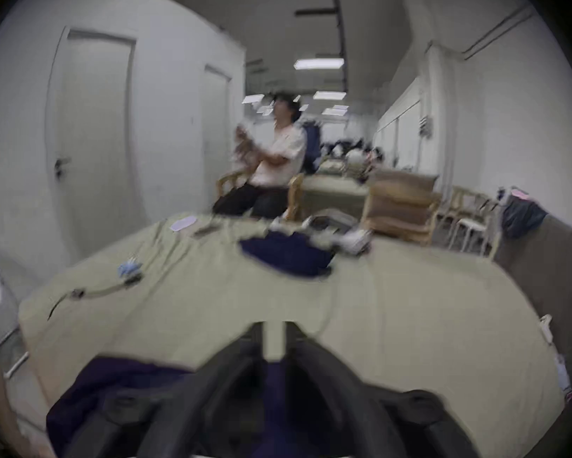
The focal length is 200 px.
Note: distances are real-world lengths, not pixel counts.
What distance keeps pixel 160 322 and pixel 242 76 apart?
12.916 feet

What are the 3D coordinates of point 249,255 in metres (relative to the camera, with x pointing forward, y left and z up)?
(0.695, 0.128, -0.094)

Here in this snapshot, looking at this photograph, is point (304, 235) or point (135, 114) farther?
point (135, 114)

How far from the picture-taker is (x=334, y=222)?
824mm

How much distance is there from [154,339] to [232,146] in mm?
3331

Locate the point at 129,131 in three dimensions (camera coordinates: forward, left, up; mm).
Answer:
(1367, 1457, 960)

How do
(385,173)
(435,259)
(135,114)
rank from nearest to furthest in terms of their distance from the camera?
1. (435,259)
2. (385,173)
3. (135,114)

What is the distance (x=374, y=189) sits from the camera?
126.6 cm

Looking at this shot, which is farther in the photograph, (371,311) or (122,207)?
(122,207)

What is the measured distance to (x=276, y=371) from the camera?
26.4 centimetres

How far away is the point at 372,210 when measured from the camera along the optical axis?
4.552 feet

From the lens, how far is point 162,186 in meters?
1.889

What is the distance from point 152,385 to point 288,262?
1.594 ft

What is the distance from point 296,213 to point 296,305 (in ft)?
2.671

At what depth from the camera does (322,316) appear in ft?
1.418

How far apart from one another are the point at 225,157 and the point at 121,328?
3.052 metres

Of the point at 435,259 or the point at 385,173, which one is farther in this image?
the point at 385,173

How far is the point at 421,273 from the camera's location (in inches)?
24.15

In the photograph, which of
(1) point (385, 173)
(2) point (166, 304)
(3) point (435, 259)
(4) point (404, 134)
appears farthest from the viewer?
(4) point (404, 134)

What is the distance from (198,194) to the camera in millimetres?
2496

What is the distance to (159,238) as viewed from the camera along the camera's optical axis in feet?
2.623

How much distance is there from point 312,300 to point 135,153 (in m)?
2.043

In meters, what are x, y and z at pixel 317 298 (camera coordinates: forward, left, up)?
(0.493, -0.084, -0.178)
